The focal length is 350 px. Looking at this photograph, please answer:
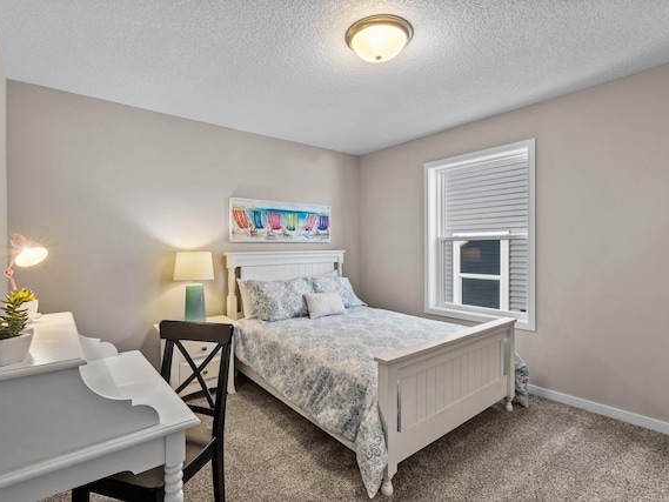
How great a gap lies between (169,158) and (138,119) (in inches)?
15.4

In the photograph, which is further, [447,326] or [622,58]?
[447,326]

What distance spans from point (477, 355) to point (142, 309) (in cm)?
274

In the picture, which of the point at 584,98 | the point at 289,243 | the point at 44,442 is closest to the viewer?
the point at 44,442

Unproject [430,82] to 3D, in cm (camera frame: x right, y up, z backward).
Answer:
(71, 124, -260)

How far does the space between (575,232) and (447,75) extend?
5.14 ft

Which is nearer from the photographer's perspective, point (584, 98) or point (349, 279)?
point (584, 98)

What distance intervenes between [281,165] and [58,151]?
6.50 feet

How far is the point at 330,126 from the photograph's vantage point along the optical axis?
11.5ft

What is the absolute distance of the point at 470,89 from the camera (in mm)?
2720

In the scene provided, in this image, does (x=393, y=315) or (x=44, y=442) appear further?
(x=393, y=315)

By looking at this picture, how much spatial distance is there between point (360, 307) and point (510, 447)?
6.17 ft

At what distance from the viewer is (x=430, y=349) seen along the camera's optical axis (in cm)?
200

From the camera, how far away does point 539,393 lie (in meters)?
3.01

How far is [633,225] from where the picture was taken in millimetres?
2495

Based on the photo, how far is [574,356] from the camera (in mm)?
2804

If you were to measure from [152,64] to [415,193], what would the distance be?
273cm

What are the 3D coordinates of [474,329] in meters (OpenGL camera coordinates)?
(0.95, -0.53, -2.39)

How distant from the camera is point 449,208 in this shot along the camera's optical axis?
12.5 ft

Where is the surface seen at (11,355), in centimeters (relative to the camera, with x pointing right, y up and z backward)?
(-87, -28, -94)

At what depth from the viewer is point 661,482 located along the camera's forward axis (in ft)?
6.30

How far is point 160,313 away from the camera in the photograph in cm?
316

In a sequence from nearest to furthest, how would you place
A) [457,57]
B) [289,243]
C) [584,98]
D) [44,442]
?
1. [44,442]
2. [457,57]
3. [584,98]
4. [289,243]
